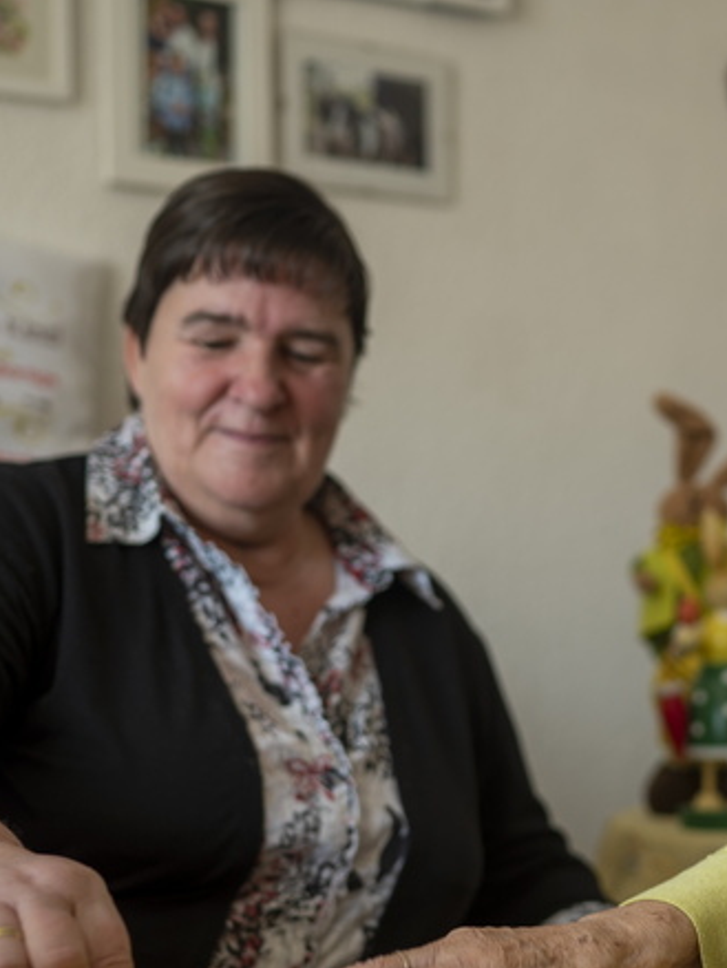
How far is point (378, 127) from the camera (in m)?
2.479
